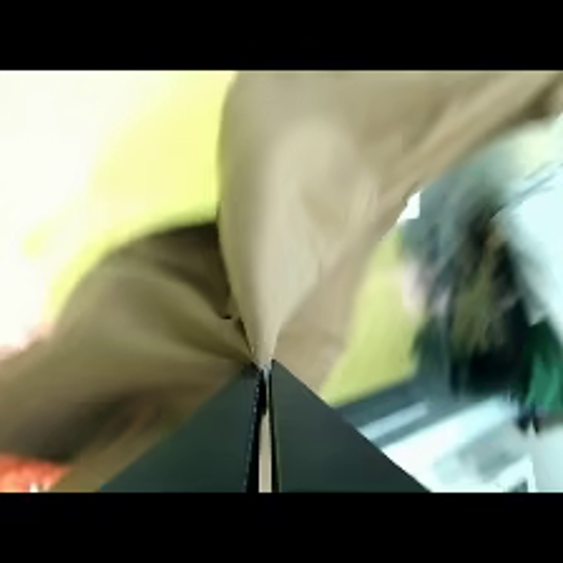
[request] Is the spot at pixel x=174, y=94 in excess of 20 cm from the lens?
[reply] yes
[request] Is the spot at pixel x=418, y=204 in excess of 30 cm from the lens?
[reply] yes
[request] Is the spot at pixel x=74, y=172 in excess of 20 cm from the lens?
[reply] yes
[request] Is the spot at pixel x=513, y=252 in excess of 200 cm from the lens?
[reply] no
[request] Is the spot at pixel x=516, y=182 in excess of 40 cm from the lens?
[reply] yes
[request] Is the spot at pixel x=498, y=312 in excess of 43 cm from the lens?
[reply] yes
